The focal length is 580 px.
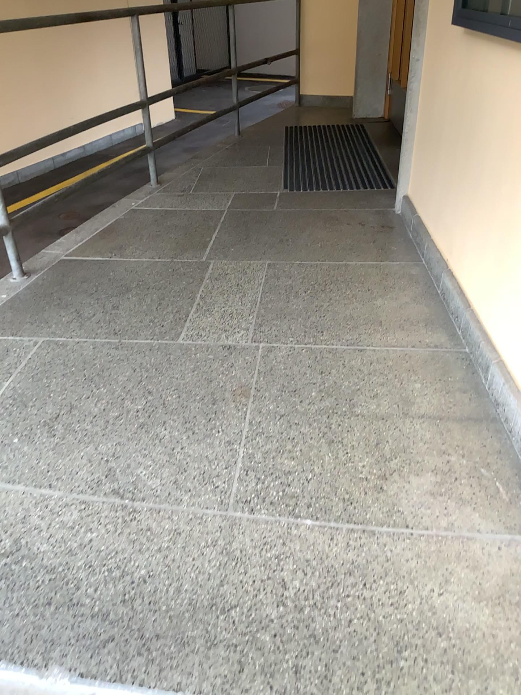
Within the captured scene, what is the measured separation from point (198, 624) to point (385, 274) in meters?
1.65

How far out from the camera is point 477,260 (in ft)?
6.10

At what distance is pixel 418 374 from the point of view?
5.75 feet

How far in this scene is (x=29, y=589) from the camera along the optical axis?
1.17 metres

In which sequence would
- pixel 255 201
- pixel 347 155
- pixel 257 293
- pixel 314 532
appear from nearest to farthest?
pixel 314 532 → pixel 257 293 → pixel 255 201 → pixel 347 155

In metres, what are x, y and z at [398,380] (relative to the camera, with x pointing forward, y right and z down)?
(1.73, 0.42, 0.12)

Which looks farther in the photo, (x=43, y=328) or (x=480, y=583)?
(x=43, y=328)

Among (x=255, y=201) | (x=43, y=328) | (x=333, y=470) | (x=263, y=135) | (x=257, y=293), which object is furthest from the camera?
(x=263, y=135)

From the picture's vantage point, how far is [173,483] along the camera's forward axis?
1402 millimetres

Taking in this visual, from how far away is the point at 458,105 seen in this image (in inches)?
79.6

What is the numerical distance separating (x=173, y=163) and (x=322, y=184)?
1121mm

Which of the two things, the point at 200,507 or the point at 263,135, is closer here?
the point at 200,507

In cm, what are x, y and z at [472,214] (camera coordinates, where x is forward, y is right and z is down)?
(190, 70, -41)

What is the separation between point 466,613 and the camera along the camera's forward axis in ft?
3.59

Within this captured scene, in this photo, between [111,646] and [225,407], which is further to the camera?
[225,407]

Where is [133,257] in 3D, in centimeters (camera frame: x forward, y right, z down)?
(260, -57, -37)

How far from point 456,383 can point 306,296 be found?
2.35 ft

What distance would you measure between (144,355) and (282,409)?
0.54 m

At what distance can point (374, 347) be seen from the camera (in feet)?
6.21

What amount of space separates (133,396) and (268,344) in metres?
0.48

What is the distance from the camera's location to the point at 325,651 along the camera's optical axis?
1.04 metres

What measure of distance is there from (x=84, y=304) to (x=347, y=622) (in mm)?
1563

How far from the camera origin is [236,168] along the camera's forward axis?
3807mm
